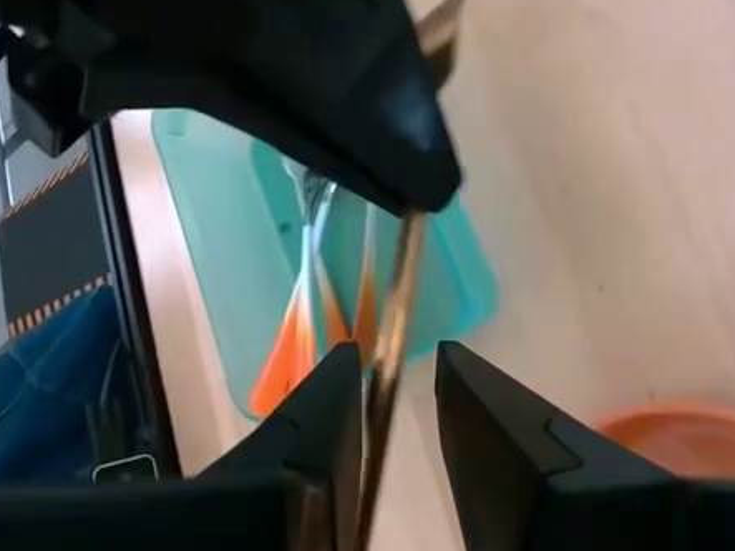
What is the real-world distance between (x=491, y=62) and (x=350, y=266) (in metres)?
0.124

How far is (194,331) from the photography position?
14.54 inches

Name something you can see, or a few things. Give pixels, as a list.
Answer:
- shaft (384, 394)

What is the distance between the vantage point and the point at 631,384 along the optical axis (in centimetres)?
22.9

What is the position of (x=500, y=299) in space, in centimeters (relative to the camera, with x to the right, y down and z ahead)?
(6.3, 1.1, 25.9)

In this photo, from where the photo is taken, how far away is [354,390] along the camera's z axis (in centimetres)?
8.1

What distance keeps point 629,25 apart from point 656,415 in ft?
0.539

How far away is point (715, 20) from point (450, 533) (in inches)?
10.07

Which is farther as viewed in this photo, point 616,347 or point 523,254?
point 523,254

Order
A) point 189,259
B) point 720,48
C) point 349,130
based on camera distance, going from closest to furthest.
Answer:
point 349,130 → point 720,48 → point 189,259

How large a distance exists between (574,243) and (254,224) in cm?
19.2

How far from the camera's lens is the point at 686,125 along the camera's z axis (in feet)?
0.726

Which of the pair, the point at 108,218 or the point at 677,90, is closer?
the point at 677,90

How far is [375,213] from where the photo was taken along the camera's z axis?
0.288m

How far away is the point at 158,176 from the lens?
396 millimetres

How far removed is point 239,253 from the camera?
34.8 cm

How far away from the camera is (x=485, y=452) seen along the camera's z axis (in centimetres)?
8.2

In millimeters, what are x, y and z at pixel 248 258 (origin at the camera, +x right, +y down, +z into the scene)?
(-77, -11, 343)
